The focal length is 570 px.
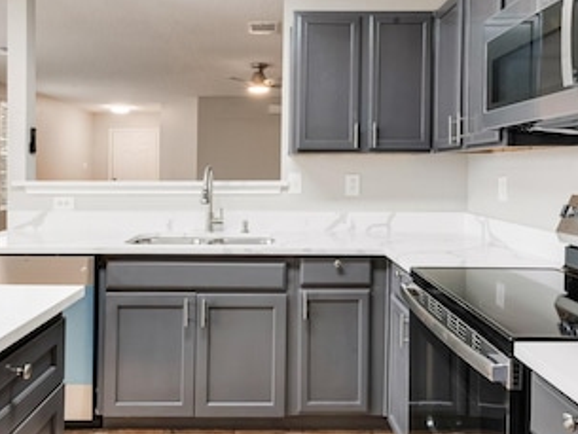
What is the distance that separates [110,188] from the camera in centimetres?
312

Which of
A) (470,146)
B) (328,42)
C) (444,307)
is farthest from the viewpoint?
(328,42)

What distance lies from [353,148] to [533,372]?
1.86 m

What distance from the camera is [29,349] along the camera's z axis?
4.04ft

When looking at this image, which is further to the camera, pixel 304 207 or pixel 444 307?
pixel 304 207

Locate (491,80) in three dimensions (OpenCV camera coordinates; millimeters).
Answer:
(727, -493, 2024)

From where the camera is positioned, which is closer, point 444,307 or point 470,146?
point 444,307

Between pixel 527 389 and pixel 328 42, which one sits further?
pixel 328 42

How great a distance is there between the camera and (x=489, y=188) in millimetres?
2899

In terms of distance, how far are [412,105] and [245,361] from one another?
1486mm

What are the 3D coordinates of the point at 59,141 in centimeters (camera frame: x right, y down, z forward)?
(-366, -122, 890)

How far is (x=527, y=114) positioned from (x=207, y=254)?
4.80 ft

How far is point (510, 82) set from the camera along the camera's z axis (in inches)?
73.2

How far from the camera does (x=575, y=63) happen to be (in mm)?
1365

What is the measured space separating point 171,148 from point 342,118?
5962 mm

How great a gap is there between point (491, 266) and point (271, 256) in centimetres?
94

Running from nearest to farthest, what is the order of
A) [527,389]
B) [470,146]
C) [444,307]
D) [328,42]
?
[527,389]
[444,307]
[470,146]
[328,42]

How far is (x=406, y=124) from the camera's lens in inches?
113

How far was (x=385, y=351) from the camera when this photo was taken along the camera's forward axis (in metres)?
2.61

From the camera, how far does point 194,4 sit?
3653 millimetres

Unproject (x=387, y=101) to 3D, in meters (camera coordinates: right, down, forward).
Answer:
(0.50, -0.59, 2.85)

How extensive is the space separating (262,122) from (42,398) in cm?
719

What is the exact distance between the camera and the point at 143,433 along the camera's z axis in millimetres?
2689
